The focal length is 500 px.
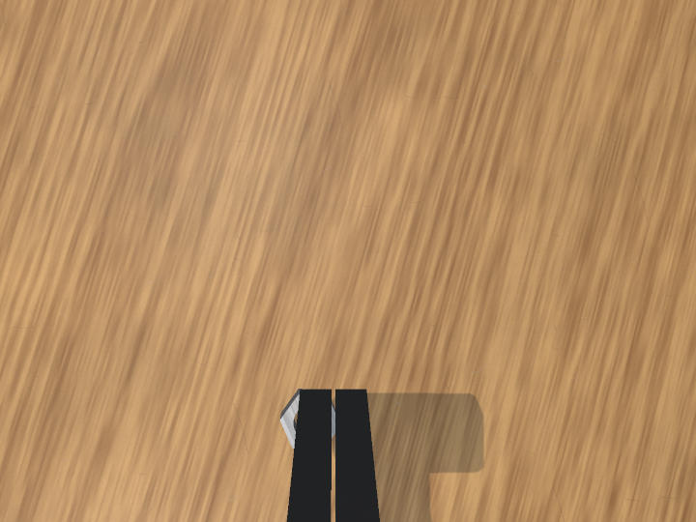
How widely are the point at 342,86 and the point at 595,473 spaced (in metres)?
0.24

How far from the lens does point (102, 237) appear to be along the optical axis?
0.823ft

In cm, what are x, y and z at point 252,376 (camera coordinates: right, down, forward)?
(-4.8, 5.8, 25.5)

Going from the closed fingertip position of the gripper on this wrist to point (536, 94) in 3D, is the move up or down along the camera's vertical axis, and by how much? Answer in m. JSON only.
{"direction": "up", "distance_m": 0.130}

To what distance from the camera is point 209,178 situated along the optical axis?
25.6cm

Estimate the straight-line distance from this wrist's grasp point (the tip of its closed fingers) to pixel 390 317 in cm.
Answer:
13.2

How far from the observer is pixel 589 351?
0.887 ft

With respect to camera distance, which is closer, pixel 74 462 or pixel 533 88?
pixel 74 462

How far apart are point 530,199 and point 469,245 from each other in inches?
1.63

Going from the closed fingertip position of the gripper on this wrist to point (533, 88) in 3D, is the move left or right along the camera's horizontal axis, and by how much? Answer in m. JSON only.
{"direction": "right", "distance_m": 0.103}

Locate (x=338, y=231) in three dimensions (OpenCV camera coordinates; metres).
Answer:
(-0.005, -0.015, 0.261)

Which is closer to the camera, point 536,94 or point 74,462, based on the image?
point 74,462

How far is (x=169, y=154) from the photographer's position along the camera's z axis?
0.835ft

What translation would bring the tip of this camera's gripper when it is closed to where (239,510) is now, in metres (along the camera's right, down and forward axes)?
(-0.051, 0.085, 0.120)

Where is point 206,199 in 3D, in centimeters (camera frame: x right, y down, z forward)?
(-7.2, -3.1, 25.5)

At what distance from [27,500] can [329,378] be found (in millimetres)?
157

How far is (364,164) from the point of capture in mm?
262

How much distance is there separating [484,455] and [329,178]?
16.6 centimetres

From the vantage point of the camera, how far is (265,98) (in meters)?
0.26

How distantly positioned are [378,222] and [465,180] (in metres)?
0.05

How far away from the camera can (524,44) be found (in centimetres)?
27.1

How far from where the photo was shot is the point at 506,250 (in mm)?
268

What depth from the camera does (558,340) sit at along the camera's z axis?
0.882 ft

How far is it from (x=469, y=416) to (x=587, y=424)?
6.5cm
